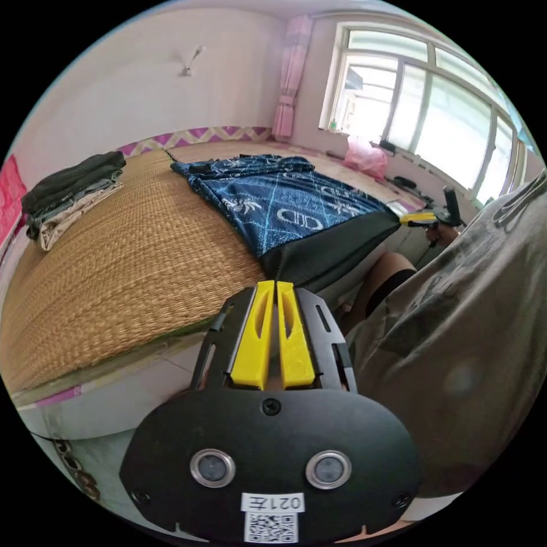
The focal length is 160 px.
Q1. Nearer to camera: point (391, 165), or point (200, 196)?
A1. Point (200, 196)

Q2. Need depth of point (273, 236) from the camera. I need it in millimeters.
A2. ~268 mm

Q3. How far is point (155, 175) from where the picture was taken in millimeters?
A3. ~490 mm

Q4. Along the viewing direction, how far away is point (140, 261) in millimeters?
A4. ~195 mm

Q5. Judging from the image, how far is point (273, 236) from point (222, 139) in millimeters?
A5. ~2264 mm

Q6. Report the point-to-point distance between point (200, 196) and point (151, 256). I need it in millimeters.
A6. ~229 mm

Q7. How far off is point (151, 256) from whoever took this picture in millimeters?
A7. ~205 mm

